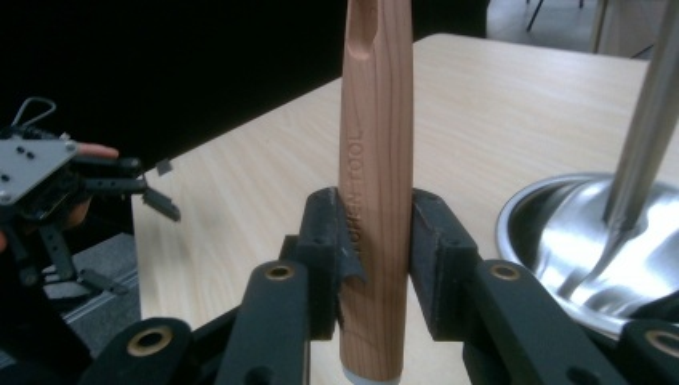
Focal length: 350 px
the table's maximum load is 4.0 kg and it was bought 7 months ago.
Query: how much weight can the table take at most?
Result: the table can take up to 4.0 kg.
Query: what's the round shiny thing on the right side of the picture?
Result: a metal bowl
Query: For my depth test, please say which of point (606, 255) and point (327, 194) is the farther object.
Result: point (606, 255)
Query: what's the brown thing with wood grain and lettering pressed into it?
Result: it's the wooden handle of a kitchen tool.
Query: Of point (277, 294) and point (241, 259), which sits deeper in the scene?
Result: point (241, 259)
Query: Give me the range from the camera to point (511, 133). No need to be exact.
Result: 353 millimeters
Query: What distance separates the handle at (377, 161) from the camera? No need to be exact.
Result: 86 millimeters
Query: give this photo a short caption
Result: gripper holding a utensil above a table
